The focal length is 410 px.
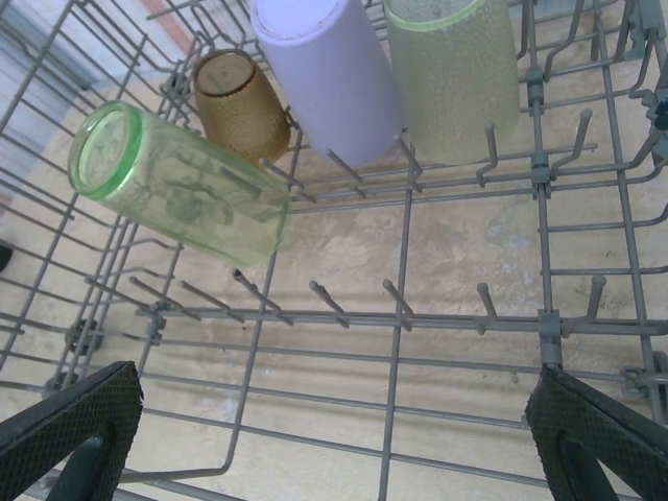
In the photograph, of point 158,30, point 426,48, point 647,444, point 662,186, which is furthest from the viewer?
point 158,30

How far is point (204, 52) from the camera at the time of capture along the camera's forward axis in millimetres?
542

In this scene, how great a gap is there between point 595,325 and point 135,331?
0.389m

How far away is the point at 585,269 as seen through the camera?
0.263m

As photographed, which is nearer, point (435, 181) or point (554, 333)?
point (554, 333)

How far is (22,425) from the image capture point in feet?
0.211

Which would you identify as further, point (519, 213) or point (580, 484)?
point (519, 213)

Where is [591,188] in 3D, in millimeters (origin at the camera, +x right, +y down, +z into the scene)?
(183, -42, 287)

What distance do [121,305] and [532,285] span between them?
392 mm

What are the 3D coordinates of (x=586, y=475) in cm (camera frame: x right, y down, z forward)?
(5.0, 4.4, 7.9)

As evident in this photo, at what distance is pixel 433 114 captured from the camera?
25.4cm

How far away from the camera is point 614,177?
282mm

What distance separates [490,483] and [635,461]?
209mm

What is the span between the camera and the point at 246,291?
0.374m

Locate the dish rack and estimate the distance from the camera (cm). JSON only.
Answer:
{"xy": [543, 314], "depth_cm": 22.7}

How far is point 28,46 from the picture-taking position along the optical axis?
0.680 meters

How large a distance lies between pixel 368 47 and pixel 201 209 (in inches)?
5.70

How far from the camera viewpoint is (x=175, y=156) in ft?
0.794
